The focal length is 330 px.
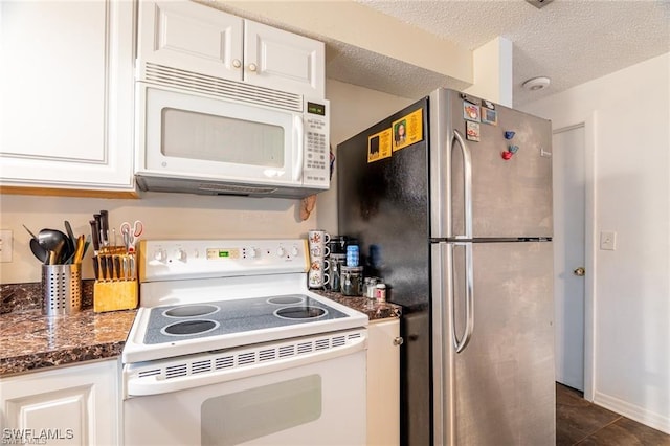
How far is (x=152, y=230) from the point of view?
1.55 m

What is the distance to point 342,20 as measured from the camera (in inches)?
62.0

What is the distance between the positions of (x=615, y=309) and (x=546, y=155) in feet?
4.77

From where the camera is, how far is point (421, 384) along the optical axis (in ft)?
4.39

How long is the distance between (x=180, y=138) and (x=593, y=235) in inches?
106

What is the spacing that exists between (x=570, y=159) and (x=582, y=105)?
0.40 metres

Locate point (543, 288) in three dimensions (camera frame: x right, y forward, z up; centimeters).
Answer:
(96, 150, -30)

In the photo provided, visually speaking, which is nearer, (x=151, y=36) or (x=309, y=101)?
(x=151, y=36)

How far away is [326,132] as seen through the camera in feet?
4.99

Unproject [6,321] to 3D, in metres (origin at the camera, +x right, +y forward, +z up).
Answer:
(-1.16, 1.15, -0.35)

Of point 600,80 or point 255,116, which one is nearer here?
point 255,116

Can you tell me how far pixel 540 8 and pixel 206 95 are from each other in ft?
5.41

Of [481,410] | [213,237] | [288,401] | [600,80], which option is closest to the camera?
[288,401]

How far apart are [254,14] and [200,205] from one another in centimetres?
92

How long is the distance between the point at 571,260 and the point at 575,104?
1191mm

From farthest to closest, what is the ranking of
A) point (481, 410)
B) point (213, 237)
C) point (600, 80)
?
point (600, 80) > point (213, 237) > point (481, 410)

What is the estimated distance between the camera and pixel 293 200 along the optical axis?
1.88 m

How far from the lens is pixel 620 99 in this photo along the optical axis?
2.21 m

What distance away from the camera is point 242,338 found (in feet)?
3.37

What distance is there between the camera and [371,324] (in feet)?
4.41

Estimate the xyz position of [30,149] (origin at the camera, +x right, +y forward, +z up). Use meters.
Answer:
(-1.02, 1.09, 0.25)

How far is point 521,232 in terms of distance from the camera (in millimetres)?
1424
